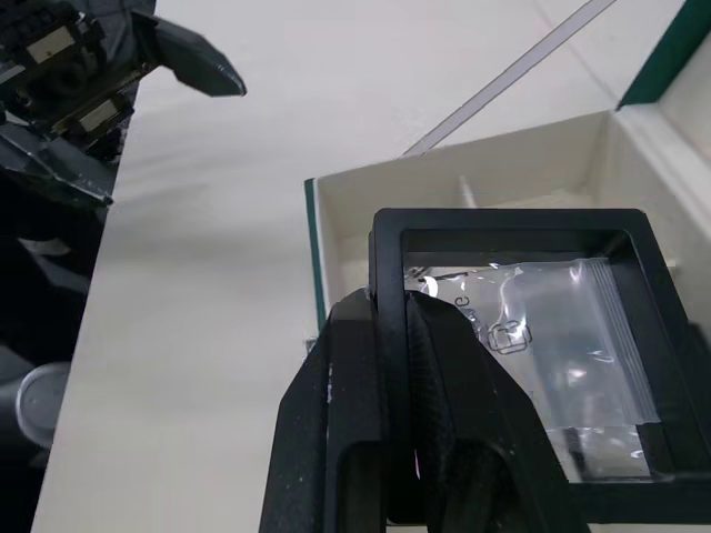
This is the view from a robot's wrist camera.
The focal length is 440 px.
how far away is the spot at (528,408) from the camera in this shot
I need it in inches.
2.5 inches, roughly.

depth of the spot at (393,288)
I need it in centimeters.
Looks like 9.6 centimeters.

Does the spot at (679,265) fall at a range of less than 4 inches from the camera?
no

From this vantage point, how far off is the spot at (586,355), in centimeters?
Looks like 10.2 centimeters.

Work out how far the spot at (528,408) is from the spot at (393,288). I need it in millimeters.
Close to 40 millimeters.

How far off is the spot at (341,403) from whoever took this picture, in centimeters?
6.1 centimeters.

